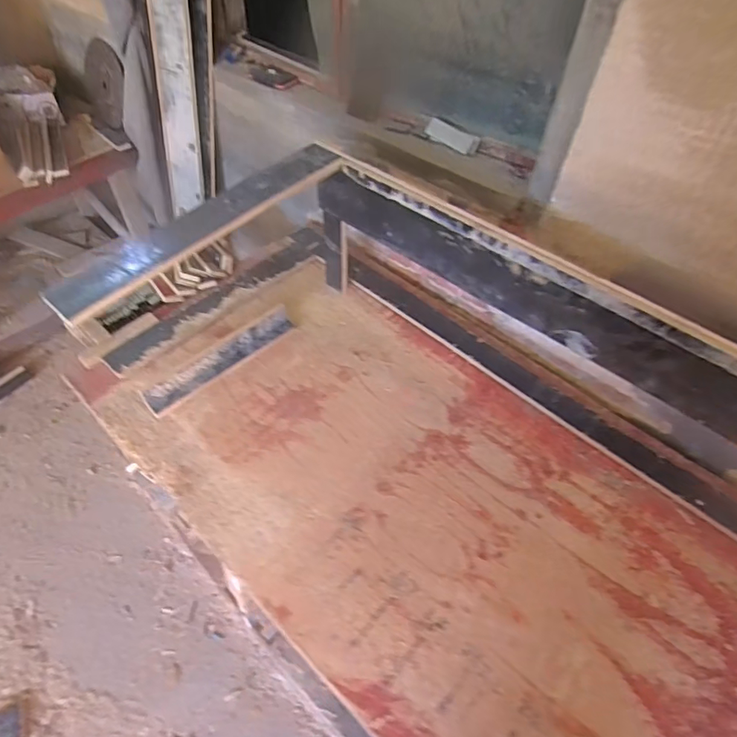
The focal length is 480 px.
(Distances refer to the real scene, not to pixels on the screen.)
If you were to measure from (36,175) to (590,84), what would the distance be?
66.26 inches

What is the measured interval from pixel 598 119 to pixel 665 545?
0.773m

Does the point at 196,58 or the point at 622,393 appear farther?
the point at 196,58

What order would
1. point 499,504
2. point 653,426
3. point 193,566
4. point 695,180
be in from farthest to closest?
point 193,566, point 653,426, point 499,504, point 695,180

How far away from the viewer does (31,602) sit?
4.642ft

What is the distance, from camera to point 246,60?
4.517 feet

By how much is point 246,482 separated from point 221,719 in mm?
758

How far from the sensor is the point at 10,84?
6.005 feet

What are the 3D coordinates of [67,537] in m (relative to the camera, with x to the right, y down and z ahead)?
(-0.960, 0.539, 1.538)

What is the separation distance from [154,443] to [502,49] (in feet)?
3.485

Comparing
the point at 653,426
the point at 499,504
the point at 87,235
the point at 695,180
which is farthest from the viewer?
the point at 87,235

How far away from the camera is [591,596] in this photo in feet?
2.738

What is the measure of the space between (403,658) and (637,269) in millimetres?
787

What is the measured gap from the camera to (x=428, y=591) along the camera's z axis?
2.742 ft

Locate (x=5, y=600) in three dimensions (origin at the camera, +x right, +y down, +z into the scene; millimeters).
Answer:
(-1063, 678, 1410)

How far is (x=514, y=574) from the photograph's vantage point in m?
0.850

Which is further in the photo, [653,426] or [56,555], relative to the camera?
[56,555]

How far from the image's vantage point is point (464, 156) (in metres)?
1.072

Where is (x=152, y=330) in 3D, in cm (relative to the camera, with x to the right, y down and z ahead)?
(-52.3, -9.1, 116.6)

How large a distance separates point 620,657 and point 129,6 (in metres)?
1.877

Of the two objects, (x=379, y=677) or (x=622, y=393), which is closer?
(x=379, y=677)

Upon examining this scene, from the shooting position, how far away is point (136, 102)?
1536 millimetres

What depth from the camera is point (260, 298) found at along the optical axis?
124.4 cm
